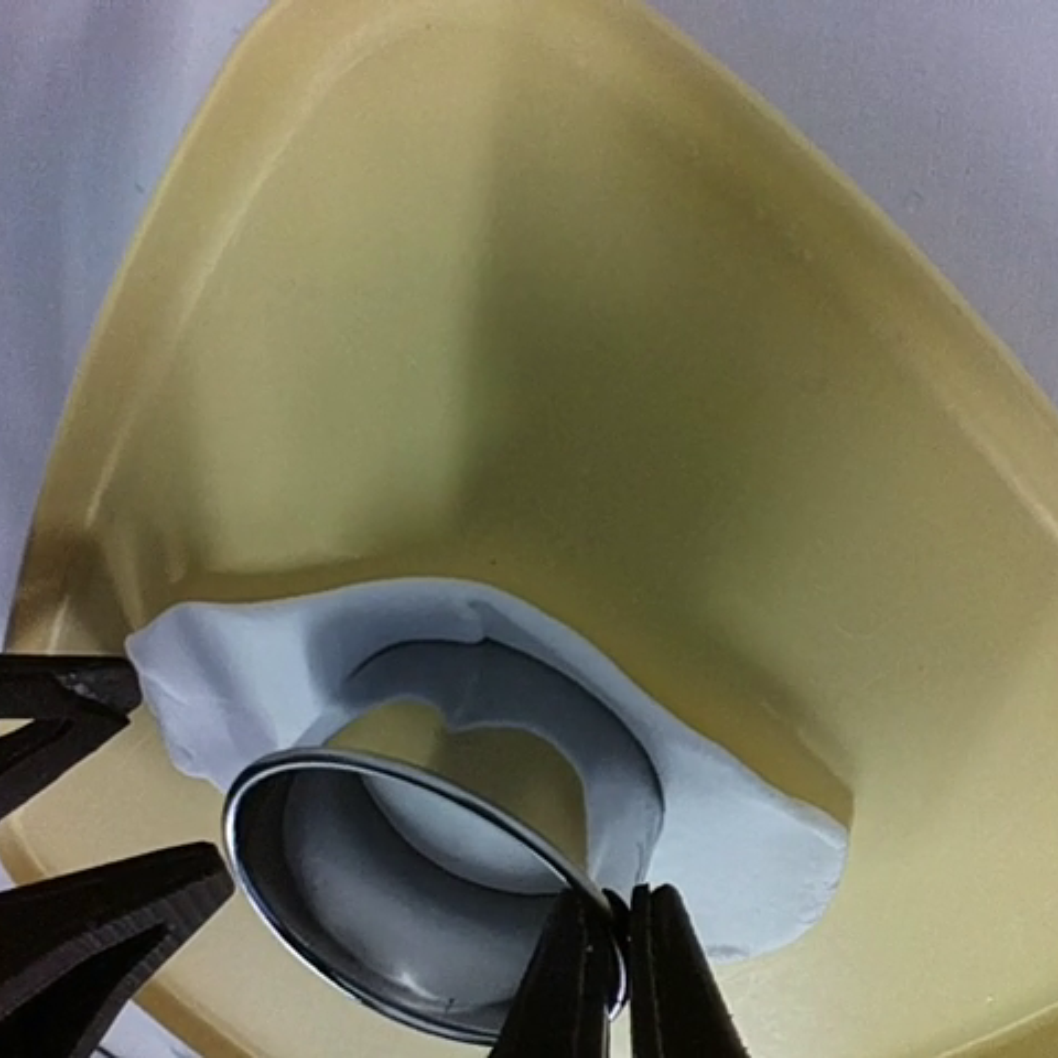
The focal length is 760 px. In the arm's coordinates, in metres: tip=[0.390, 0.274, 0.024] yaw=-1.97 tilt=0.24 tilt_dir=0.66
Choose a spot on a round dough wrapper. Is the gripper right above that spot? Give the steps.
Round dough wrapper: pixel (461, 836)
Spot straight below the gripper: (663, 844)
Offset right in the picture ≈ -0.036 m
Offset up in the picture ≈ -0.008 m
Picture right, in the arm's axes = (cos(yaw), sin(yaw)) = (cos(-1.97), sin(-1.97)) = (-0.389, -0.921)
Picture up, in the arm's axes = (-sin(yaw), cos(yaw)) = (0.921, -0.389)
Move = offset right × picture right + offset up × picture up = -0.036 × (-0.389, -0.921) + (-0.008) × (0.921, -0.389) = (0.007, 0.036) m
New position = tip + move = (0.390, 0.274) + (0.007, 0.036) = (0.397, 0.310) m
Length of the move = √(0.007² + 0.036²) = 0.037 m
Lined up (within 0.02 m)? 0.037 ≥ 0.02, so no
